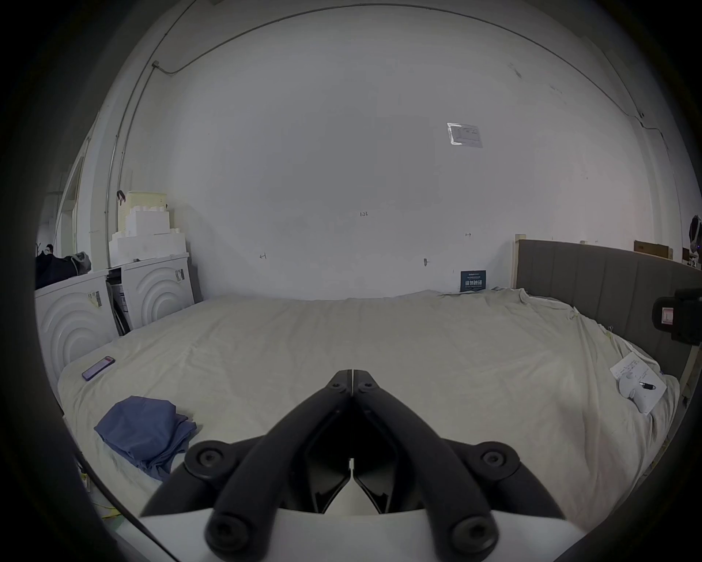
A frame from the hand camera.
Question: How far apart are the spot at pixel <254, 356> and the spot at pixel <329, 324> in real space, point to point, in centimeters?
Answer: 31.3 cm

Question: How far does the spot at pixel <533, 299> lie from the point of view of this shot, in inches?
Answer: 28.1 in

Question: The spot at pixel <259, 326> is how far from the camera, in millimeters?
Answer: 764 mm

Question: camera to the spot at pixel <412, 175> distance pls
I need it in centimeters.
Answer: 104.1 cm

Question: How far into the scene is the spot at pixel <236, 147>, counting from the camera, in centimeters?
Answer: 109.2 cm

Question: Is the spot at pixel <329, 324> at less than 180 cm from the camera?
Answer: yes

